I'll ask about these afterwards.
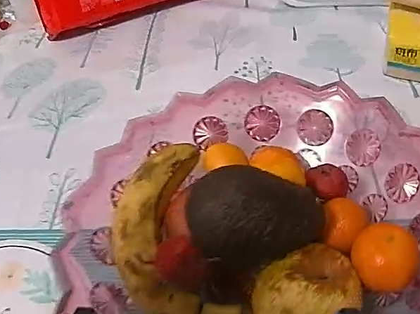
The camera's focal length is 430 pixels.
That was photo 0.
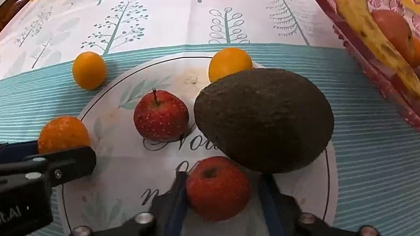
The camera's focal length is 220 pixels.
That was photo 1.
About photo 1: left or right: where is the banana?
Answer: Right
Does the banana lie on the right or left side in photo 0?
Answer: Left
